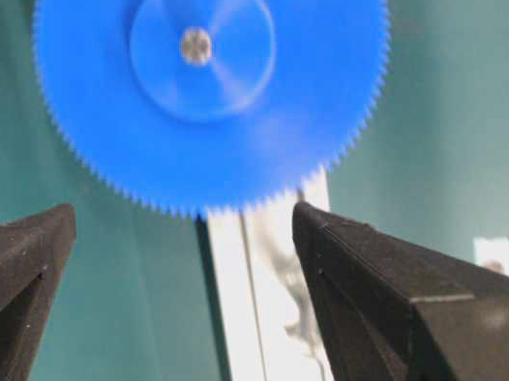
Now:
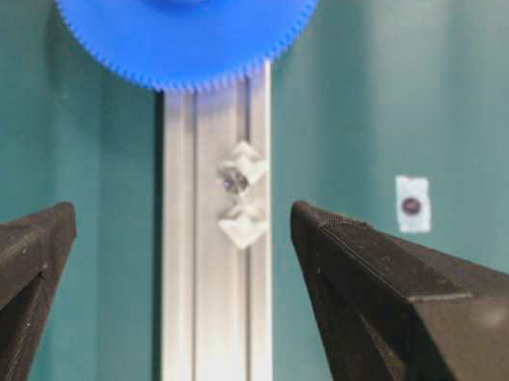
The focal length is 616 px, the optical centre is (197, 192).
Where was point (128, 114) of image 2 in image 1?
hidden
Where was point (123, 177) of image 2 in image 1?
[163, 269]
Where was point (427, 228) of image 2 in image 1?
out of view
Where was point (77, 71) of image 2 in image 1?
hidden
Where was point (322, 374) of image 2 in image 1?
out of view
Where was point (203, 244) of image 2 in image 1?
[264, 341]
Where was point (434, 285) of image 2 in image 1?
on the gripper
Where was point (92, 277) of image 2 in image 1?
[150, 372]
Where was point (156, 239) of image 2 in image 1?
[210, 329]
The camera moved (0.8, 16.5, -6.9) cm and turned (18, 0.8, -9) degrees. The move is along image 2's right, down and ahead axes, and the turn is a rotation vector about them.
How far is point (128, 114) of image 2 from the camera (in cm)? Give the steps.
In image 1: hidden, so can't triangulate
Depth by eye ≈ 41.6 cm
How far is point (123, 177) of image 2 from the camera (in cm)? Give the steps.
In image 1: (163, 269)
Lens distortion: small
Corrected for the turn = (163, 269) rotated by (-18, -0.8, 9) degrees = (122, 472)
Parallax in y = 472 − 177 = 295 px
Pixels from centre = 472 − 192 = 280 px
Depth = (focal length × move down − pixels from centre × move ahead) / parallax = (616 × 16.5 − 280 × (-6.9)) / 295 = (10164 − (-1932)) / 295 = 12096 / 295 = 41.0 cm
